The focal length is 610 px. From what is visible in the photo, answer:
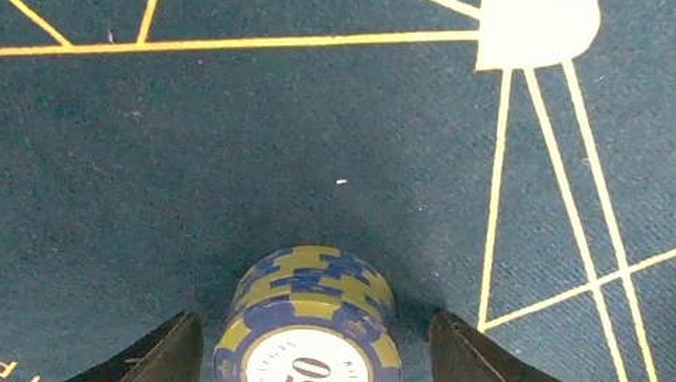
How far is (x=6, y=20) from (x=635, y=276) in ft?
0.472

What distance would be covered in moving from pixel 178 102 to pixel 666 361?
13.2cm

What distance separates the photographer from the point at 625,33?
11.6cm

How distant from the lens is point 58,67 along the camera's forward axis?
0.122m

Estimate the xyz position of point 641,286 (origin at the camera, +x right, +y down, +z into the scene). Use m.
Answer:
(0.070, 0.022, 0.141)

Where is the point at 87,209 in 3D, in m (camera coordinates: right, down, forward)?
(-0.056, 0.004, 0.136)

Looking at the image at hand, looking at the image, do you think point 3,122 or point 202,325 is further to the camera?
point 202,325

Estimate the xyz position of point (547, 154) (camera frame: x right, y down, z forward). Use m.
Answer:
(0.043, -0.007, 0.127)

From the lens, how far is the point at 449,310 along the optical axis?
0.477 feet

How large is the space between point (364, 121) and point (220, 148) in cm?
3.0

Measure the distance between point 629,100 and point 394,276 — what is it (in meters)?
0.061

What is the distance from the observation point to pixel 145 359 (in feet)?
0.342

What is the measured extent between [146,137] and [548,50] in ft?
0.269

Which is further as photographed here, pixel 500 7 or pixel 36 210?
pixel 36 210

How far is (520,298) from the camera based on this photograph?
14.3cm

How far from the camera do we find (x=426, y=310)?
14.6 cm

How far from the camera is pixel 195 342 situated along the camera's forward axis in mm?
132

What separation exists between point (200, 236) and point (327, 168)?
0.111 ft

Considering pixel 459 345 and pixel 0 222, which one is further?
pixel 0 222

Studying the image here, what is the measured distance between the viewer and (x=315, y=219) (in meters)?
0.136

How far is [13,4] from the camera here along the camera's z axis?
11.7 cm
